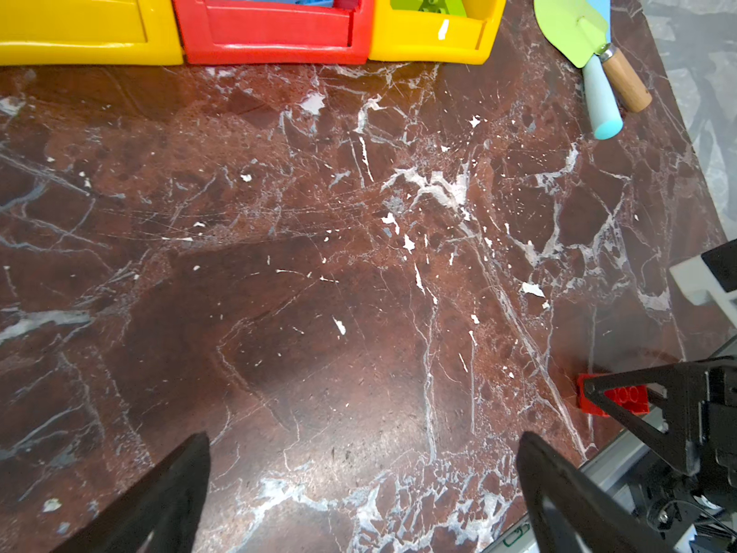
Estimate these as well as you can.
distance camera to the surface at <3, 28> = 0.140m
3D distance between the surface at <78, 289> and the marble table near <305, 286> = 0.123m
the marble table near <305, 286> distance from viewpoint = 0.211m
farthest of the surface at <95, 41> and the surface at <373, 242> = the surface at <373, 242>
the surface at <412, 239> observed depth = 0.250m
